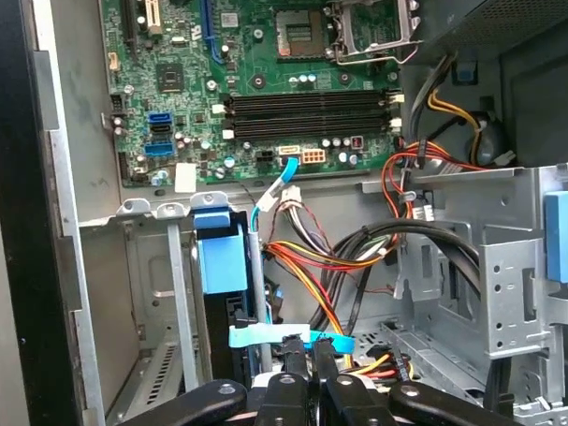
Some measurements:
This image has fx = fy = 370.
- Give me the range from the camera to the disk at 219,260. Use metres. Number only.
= 0.177
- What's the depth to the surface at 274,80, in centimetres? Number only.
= 32.0
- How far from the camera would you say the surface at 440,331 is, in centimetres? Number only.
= 30.9
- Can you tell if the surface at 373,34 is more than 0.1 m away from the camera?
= yes
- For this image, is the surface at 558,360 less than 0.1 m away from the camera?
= no
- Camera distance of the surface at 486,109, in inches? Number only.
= 14.2
